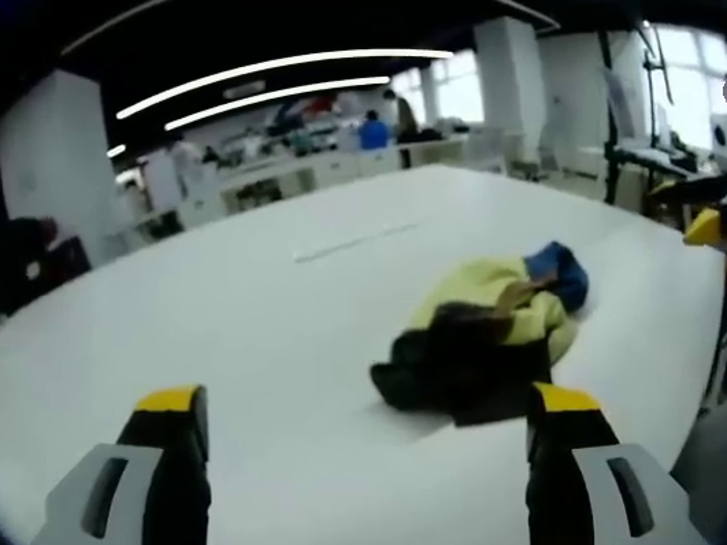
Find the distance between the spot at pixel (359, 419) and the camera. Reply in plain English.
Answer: The camera depth at the spot at pixel (359, 419) is 8.6 inches.
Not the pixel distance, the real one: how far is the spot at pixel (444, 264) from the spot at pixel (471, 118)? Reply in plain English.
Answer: The distance of the spot at pixel (444, 264) from the spot at pixel (471, 118) is about 203.1 inches.
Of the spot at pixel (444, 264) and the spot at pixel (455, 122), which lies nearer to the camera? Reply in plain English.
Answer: Measured from the camera, the closer of the spot at pixel (444, 264) and the spot at pixel (455, 122) is the spot at pixel (444, 264).
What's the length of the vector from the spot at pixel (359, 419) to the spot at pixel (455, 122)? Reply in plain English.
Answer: A straight line from the spot at pixel (359, 419) to the spot at pixel (455, 122) would be 177.0 inches long.
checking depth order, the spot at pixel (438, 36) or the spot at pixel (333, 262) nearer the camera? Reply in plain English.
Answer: Measured from the camera, the closer of the spot at pixel (438, 36) and the spot at pixel (333, 262) is the spot at pixel (333, 262).
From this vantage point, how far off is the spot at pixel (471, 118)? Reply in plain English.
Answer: The spot at pixel (471, 118) appears at a camera distance of 173.7 inches.
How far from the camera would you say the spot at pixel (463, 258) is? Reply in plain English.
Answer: The spot at pixel (463, 258) is at a depth of 17.0 inches.
